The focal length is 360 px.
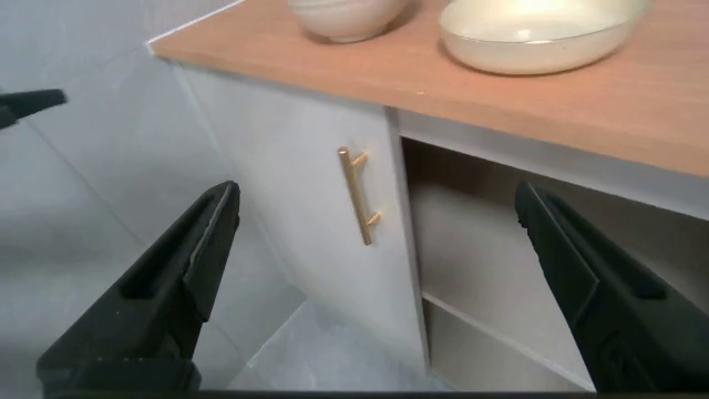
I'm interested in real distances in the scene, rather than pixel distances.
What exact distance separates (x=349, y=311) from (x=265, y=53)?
0.59m

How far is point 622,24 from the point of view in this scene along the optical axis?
0.23 meters

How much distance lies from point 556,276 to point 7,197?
0.67 meters

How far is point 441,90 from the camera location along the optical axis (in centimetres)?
26.7

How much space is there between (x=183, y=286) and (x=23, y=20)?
1.885 ft

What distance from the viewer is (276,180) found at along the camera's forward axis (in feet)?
1.95

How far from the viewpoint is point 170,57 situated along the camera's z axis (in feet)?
1.70

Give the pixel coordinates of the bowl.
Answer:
[346, 13]

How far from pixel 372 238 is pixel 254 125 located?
235 millimetres

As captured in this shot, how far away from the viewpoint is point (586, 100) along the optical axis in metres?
0.23

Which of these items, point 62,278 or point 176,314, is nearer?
point 176,314

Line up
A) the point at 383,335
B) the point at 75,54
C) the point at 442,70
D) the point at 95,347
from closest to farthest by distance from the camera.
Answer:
the point at 95,347
the point at 442,70
the point at 75,54
the point at 383,335

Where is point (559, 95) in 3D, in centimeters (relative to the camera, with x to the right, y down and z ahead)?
(13.6, -6.8, 23.6)

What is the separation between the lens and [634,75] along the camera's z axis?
241mm

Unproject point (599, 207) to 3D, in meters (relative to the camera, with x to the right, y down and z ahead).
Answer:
(0.413, 0.014, 0.601)

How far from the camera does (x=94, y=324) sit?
6.6 cm

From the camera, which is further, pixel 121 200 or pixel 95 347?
pixel 121 200

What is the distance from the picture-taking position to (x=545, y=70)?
0.25 meters
